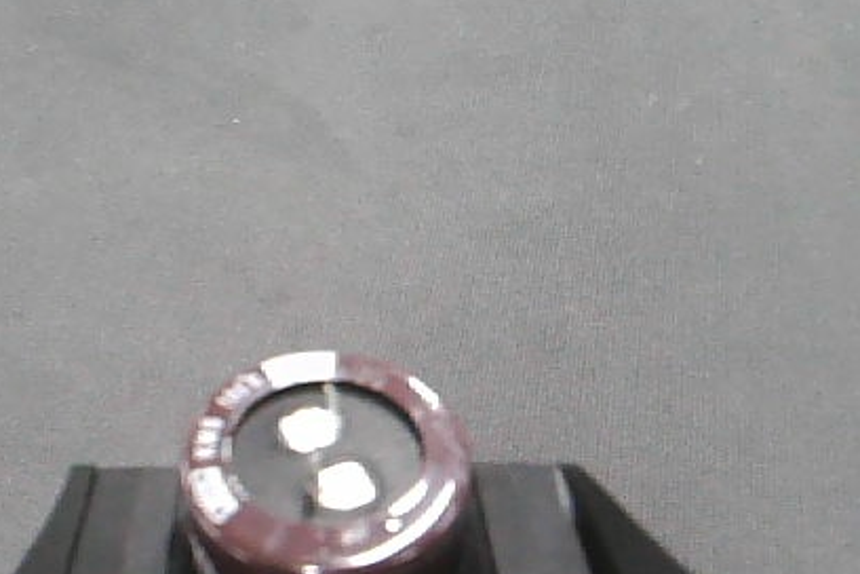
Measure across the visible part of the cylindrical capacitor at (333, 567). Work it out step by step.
True size ≈ 2.4 cm
Edge pixels: (199, 567), (450, 567)
Size in pixels = 450 − 199 = 251 px
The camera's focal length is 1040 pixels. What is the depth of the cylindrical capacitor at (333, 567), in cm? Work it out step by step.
Distance = focal length × true size ÷ size in pixels = 1040 × 2.4 ÷ 251 = 9.9 cm
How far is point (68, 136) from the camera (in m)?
0.615
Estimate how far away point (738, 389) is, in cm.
49.8
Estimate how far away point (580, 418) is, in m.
0.488
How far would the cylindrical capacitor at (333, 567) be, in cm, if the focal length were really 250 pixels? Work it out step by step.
Distance = focal length × true size ÷ size in pixels = 250 × 2.4 ÷ 251 = 2.4 cm
